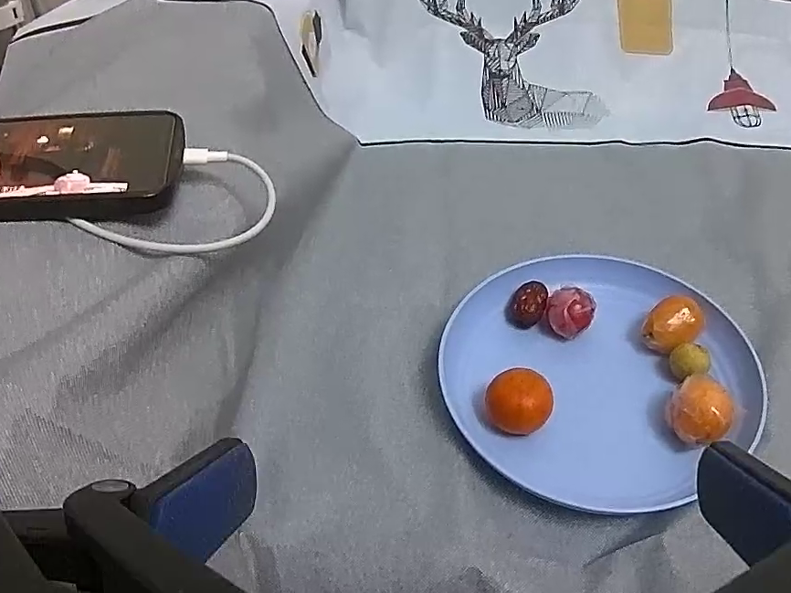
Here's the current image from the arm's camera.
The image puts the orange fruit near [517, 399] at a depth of 37.6 cm.
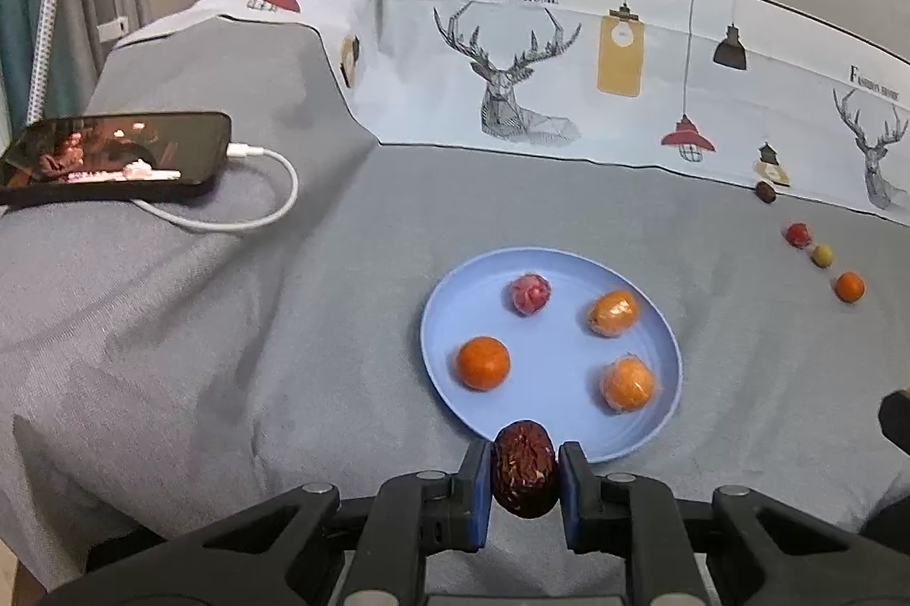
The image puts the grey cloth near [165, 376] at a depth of 19.9 cm.
